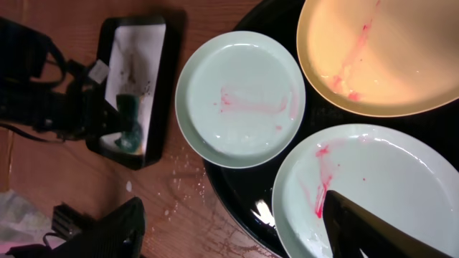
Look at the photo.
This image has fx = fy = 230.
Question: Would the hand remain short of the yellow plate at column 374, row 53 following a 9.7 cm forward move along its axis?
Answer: yes

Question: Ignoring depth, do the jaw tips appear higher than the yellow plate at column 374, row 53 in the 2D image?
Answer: No.

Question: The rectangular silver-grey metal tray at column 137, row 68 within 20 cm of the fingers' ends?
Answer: no

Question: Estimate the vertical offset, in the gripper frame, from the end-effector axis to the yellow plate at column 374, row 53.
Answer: Go 4.1 cm up.

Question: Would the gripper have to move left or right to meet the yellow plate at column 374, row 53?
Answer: Pretty sure it's right.

